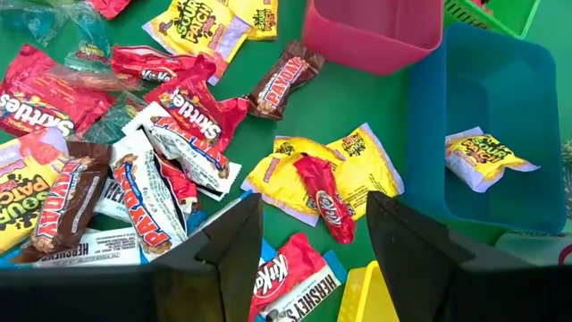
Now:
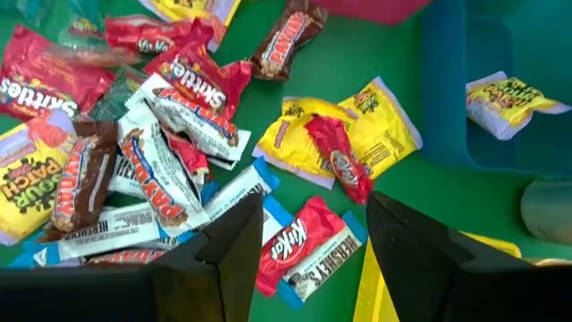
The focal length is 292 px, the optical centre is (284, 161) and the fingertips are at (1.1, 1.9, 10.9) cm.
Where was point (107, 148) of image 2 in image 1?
[98, 171]
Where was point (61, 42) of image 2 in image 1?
[66, 64]
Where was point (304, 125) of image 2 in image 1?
[293, 163]
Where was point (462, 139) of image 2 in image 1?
[440, 187]
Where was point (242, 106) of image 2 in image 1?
[235, 140]
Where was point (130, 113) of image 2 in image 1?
[125, 138]
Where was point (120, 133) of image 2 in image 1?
[113, 157]
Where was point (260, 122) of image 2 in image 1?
[251, 156]
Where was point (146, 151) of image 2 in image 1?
[137, 177]
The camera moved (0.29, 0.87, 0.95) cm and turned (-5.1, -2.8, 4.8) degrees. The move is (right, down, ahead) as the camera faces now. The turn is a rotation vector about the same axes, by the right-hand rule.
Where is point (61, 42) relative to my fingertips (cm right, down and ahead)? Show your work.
Same point in image 1: (66, 64)
Lens distortion: small, but the point shifts too little to triangulate reliably
Depth by eye: about 23.3 cm
Right of the camera: about -18.1 cm
Down from the camera: about -9.6 cm
Offset = (right, down, depth) - fingertips = (-18.1, -9.6, 23.3) - (1.1, 1.9, 10.9) = (-19.2, -11.5, 12.4) cm
Between the fingers? no
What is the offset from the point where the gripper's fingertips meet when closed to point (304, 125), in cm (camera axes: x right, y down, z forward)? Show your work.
Same point in image 1: (293, 163)
Lens distortion: small
With the camera's turn undone = (293, 163) rotated by (5.1, 2.8, -4.8) degrees = (306, 136)
Parallax in y = 136 - 125 = 11 px
Pixels from centre = 136 - 161 = -25 px
Depth = (focal length * move down - pixels from centre * move ahead) / parallax = (292 * 0.87 - (-25) * 0.95) / 11 = (254.04 - (-23.75)) / 11 = 277.79 / 11 = 25.3 cm
Right of the camera = (x - centre x) * depth / focal length = (304 - 284) * 25.3 / 292 = 1.7 cm
Down from the camera = (y - centre y) * depth / focal length = (125 - 161) * 25.3 / 292 = -3.1 cm
Offset = (right, down, depth) - fingertips = (1.7, -3.1, 25.3) - (1.1, 1.9, 10.9) = (0.6, -5.0, 14.4) cm
Between the fingers? no
